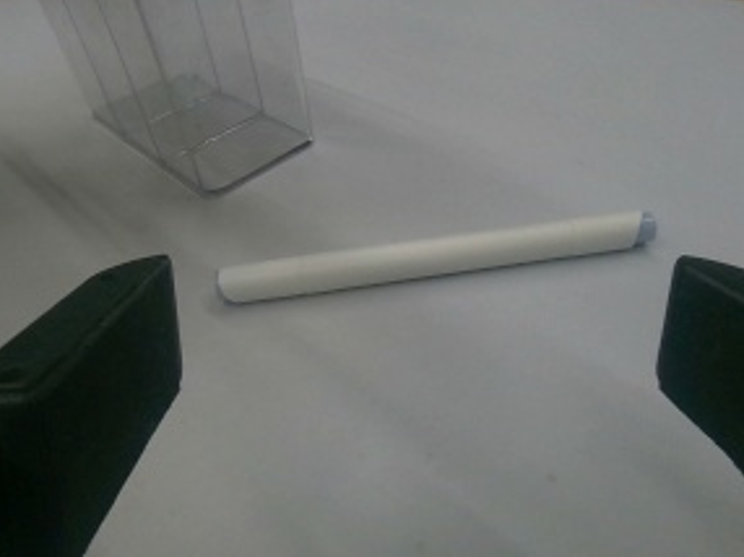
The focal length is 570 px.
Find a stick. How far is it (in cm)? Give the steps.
Pixel: (433, 253)
Endpoints: (220, 287), (652, 226)
Size in the image = sqrt((652 - 220)^2 + (287 - 226)^2) = 436 px
Actual size: about 14.3 cm
Depth = focal length * actual size / size in the image = 570 * 14.3 / 436 = 18.7 cm
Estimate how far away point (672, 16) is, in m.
0.343
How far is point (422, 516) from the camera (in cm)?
13.1
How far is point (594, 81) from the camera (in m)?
0.290
